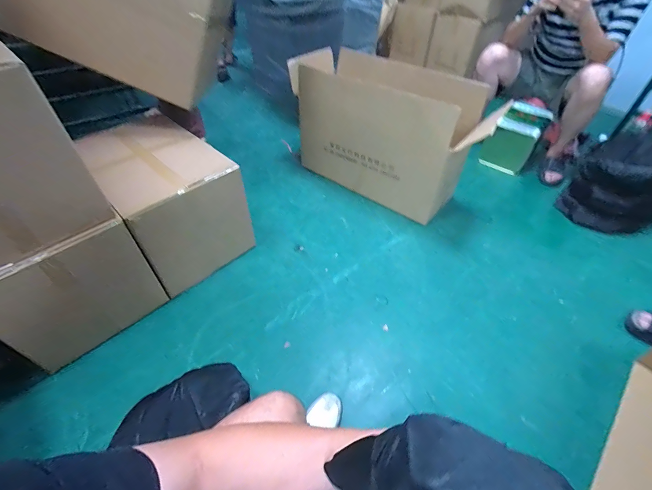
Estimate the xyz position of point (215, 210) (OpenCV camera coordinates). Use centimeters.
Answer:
(-39.4, -12.2, 113.6)

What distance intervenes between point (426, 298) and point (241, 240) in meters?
0.76

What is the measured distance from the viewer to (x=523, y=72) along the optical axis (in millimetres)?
1683

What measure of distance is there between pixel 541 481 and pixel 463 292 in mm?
1014

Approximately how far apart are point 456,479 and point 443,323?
896 millimetres

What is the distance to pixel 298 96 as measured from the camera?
1.50 metres

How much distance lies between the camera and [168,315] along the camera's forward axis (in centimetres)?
113.8

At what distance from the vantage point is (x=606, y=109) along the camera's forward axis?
1691 millimetres

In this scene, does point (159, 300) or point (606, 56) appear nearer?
point (159, 300)

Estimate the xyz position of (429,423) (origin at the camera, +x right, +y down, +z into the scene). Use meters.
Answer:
(0.102, 0.175, 0.312)

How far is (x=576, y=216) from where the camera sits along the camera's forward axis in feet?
4.98

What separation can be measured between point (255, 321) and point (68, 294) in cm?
55.4

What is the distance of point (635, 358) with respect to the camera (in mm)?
1014

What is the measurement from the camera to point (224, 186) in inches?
43.14

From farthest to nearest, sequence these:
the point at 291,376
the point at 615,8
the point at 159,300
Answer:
the point at 615,8
the point at 159,300
the point at 291,376

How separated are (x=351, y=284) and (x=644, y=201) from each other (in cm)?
124.9

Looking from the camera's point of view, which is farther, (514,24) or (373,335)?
(514,24)

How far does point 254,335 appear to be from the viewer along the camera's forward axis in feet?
3.56

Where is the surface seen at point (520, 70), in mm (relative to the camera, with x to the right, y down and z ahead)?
(1023, -915, 1675)

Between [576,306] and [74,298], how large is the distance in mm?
1680

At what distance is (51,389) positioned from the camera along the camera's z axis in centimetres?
95.6

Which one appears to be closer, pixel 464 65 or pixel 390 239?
pixel 390 239

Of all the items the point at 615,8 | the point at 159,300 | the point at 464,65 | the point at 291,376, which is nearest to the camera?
the point at 291,376
